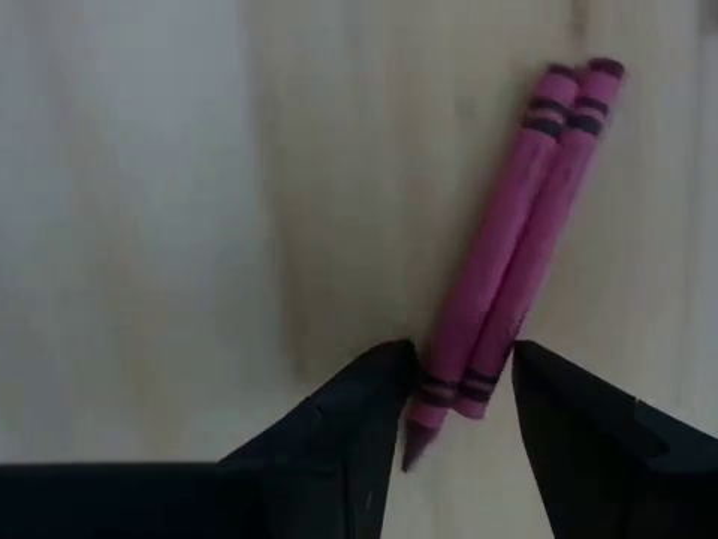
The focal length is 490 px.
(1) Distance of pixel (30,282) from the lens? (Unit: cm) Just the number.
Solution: 9.8
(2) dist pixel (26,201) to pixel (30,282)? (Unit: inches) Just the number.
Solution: 0.6
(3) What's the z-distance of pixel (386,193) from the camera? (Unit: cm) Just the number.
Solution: 10.0
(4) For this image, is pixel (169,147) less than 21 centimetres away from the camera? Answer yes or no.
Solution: yes
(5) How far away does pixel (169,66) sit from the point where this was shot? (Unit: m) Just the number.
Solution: 0.091
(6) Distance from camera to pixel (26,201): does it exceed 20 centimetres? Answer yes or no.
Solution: no
